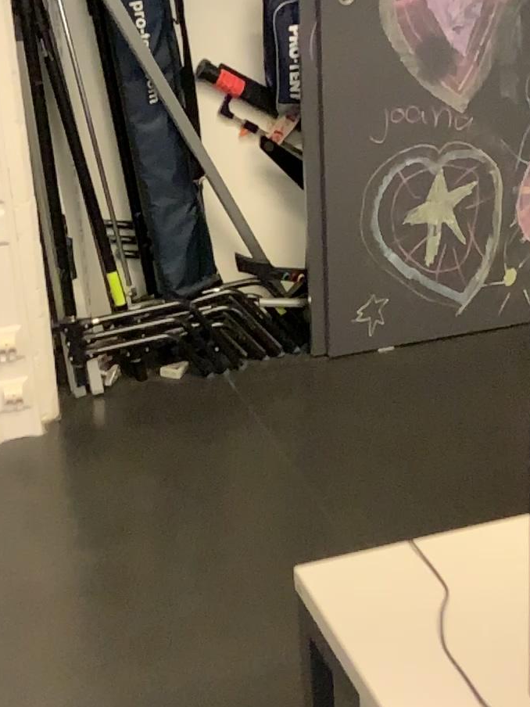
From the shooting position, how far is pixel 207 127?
143 inches

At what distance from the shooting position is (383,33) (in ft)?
10.9

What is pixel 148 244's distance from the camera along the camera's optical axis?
356 centimetres

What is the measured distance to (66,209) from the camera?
3.34 m

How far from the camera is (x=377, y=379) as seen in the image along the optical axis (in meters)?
3.57

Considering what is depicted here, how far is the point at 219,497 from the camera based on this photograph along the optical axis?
9.90 ft

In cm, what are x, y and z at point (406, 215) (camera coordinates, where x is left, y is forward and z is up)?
(-41, 358, 40)

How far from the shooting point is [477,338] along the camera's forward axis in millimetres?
3785

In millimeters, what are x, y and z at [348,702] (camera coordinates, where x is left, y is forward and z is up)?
(-112, 1714, -466)

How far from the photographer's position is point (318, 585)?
141 cm

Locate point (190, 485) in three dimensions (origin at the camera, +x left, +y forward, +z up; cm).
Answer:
(18, 308, -32)

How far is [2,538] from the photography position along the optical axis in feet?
9.48
